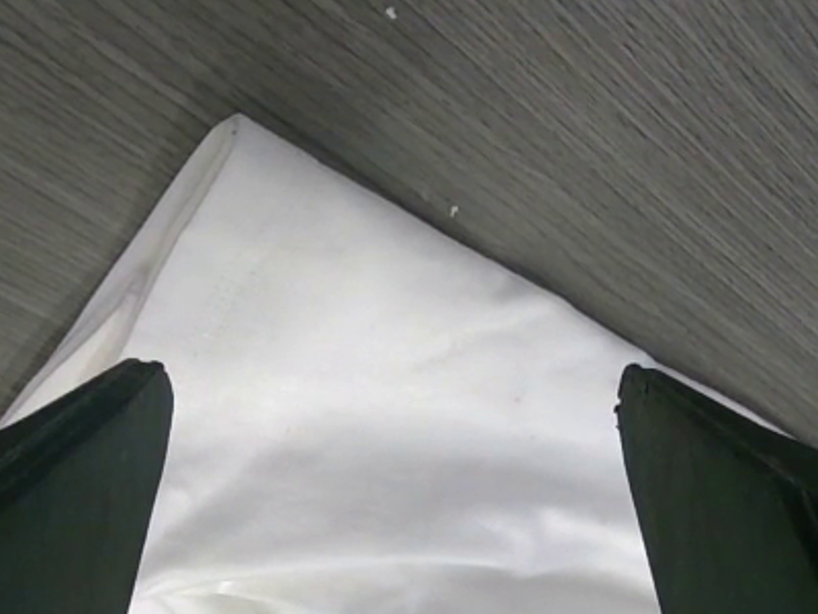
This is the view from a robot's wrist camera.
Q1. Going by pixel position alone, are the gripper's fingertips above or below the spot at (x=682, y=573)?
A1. above

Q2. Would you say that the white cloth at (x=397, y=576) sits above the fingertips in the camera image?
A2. no

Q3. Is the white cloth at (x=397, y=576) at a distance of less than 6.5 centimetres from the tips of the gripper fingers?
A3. no

